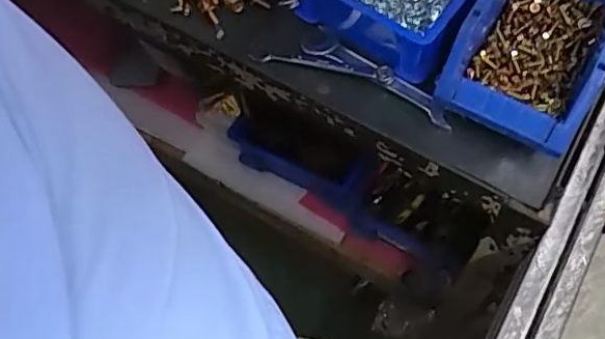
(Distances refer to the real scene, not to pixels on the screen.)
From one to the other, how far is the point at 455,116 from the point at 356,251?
406mm

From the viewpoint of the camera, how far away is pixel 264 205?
2.879 ft

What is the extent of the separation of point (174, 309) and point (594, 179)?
0.390 meters

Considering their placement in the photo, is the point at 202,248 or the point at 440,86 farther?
the point at 440,86

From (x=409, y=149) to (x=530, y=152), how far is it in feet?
0.331

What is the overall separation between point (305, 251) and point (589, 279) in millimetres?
504

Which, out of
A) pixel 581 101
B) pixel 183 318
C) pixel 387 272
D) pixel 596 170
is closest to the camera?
pixel 183 318

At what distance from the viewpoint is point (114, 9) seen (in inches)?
22.62

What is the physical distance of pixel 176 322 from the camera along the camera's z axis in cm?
20.8

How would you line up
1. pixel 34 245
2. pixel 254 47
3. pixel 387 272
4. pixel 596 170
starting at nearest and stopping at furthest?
pixel 34 245, pixel 596 170, pixel 254 47, pixel 387 272

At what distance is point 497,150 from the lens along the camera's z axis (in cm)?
47.3

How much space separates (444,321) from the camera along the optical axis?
2.942 ft

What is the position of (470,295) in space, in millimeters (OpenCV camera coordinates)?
(180, 136, 632)

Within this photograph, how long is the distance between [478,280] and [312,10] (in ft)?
1.006

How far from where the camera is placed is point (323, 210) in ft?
2.862

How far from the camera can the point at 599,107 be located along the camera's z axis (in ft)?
1.607

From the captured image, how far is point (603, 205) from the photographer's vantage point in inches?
18.02

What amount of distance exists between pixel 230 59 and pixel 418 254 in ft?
1.400

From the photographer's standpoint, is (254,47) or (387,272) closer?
(254,47)

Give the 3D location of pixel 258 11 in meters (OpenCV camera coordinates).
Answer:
(-0.039, -0.145, 0.553)

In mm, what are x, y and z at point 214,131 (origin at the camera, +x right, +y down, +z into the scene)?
(-127, -57, 905)

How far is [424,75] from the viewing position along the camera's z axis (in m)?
0.501

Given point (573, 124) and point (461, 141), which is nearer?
point (573, 124)
